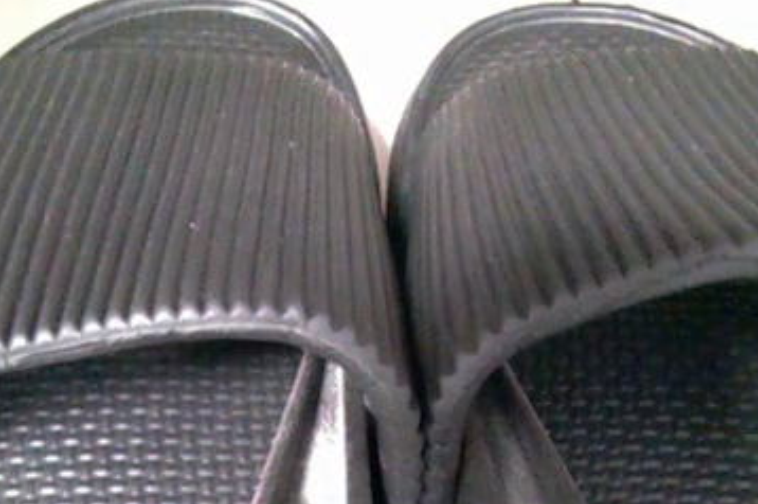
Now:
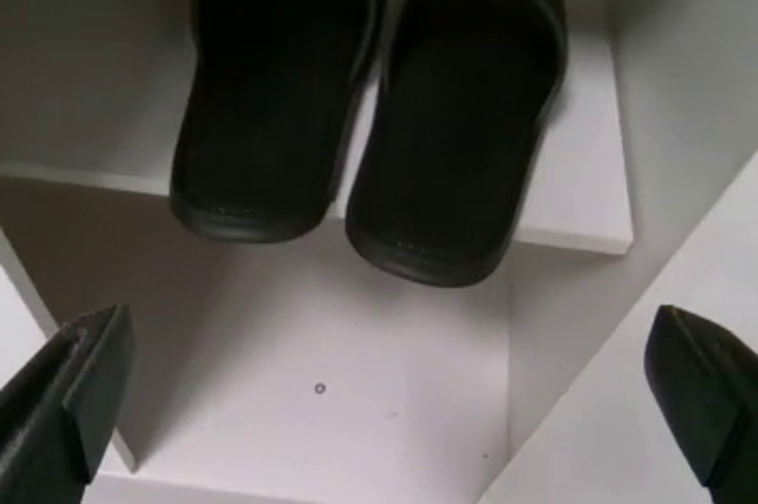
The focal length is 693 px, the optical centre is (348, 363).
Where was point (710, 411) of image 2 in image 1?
on the gripper
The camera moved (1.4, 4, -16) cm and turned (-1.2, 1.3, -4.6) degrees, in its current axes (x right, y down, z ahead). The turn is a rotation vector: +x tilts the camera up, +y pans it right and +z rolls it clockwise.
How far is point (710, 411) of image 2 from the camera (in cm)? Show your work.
Match in image 1: it moves with the camera, so can't triangulate
Depth ≈ 10.4 cm
